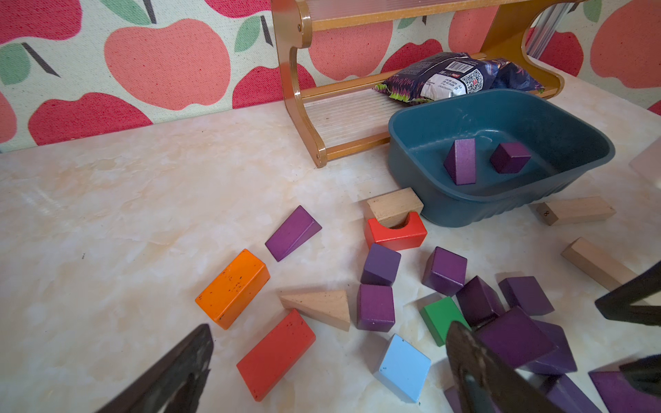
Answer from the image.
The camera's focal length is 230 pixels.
Query: In the photo, is the plain wood block seen at column 324, row 306 right or left of the orange block seen at column 223, row 300?
Result: Right
Query: Along the camera's axes, how far is it from the light-blue block seen at column 402, row 370 to the orange block seen at column 223, row 300 in each of left/right, up/down and forward/back?
Result: Left: 14.5 cm, then up: 3.6 cm, then forward: 3.2 cm
Query: Is the orange block seen at column 223, row 300 narrow enough for gripper fingers that max out at 8.8 cm?
Result: Yes
Query: For reaching the plain wood block seen at column 324, row 306, does the light-blue block seen at column 402, row 370 go up or down in the picture?
Result: Up
